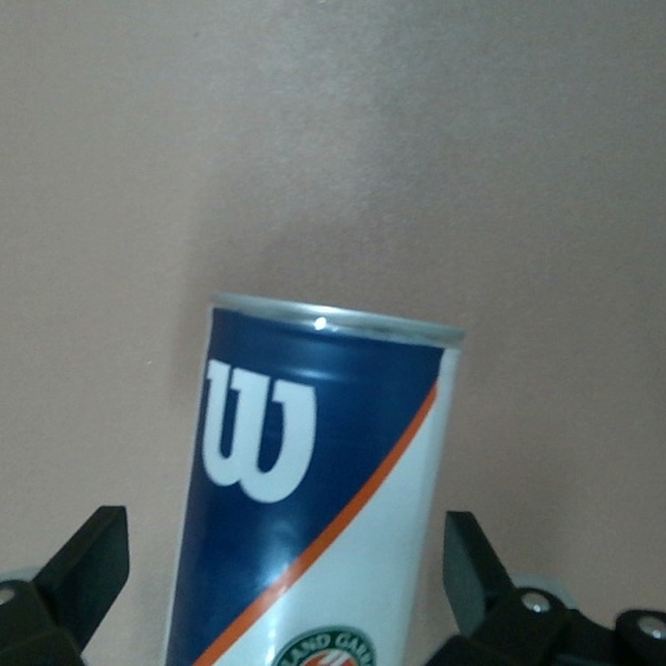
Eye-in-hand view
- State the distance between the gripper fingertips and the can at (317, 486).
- 4.7 cm, roughly.
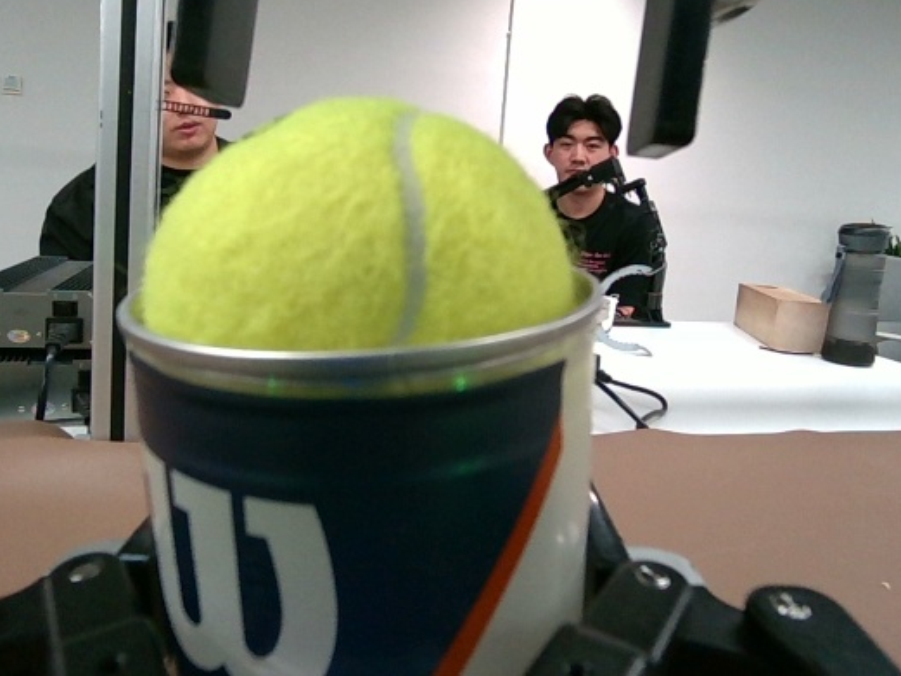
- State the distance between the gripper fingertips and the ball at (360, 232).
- 10.6 cm, roughly.
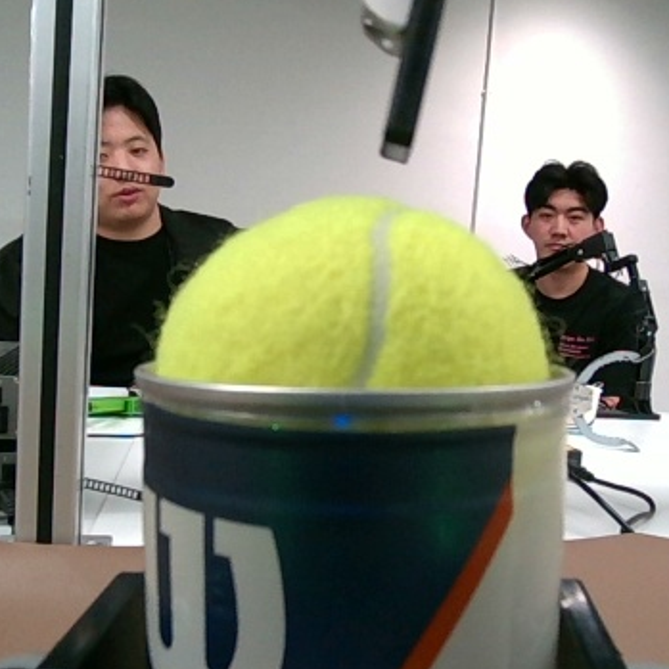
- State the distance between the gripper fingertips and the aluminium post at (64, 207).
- 41.4 cm, roughly.
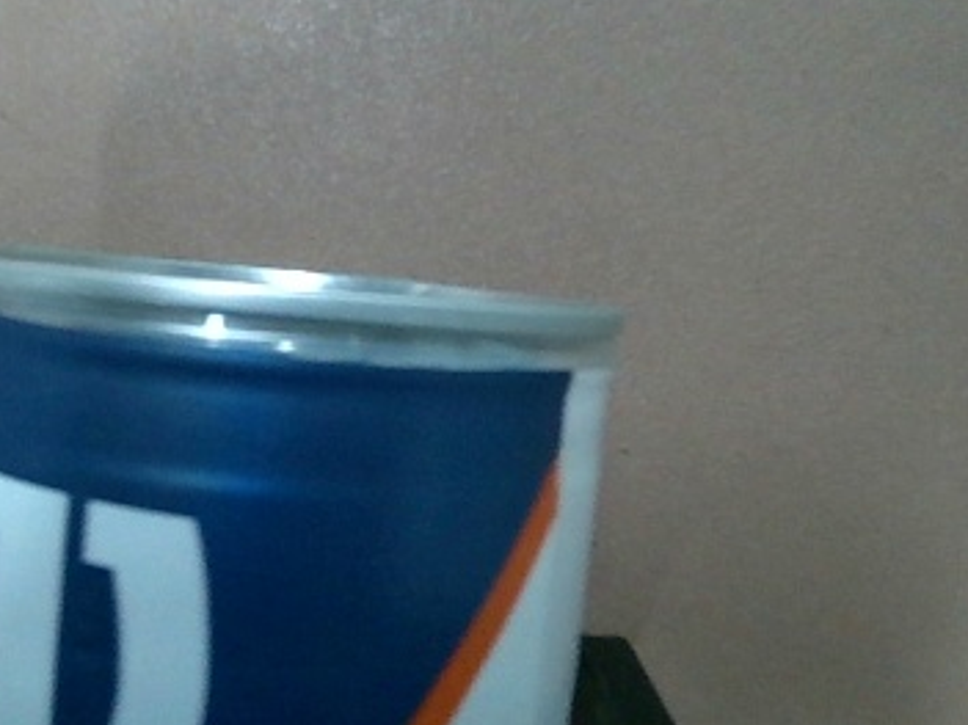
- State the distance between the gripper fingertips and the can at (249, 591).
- 8.6 cm, roughly.
